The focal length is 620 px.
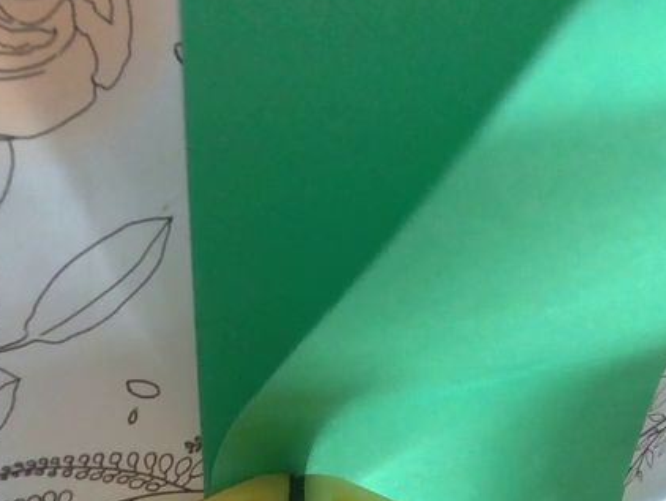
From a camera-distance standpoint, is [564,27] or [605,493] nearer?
[564,27]

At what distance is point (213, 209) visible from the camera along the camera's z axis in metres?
0.074

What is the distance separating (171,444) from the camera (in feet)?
0.262

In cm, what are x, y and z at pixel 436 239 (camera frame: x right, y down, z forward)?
(1.5, -0.2, 9.1)

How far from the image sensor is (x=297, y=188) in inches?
3.07

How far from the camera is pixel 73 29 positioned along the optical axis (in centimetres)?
6.1

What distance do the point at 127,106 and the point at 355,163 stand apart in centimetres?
3.0

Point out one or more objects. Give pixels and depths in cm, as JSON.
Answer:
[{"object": "green paper", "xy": [406, 184], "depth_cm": 8.6}]

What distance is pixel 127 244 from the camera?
0.070 m

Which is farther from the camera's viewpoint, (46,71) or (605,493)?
(605,493)

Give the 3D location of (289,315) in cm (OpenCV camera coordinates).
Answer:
(-0.6, 0.9, 8.3)

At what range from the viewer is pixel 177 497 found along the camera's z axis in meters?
0.083

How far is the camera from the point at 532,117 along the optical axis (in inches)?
3.67

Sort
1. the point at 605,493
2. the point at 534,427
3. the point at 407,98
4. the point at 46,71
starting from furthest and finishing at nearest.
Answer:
the point at 605,493
the point at 534,427
the point at 407,98
the point at 46,71

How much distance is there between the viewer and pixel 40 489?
72 millimetres

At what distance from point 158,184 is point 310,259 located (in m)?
0.023

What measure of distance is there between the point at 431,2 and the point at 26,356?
0.213ft

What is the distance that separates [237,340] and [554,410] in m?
0.069
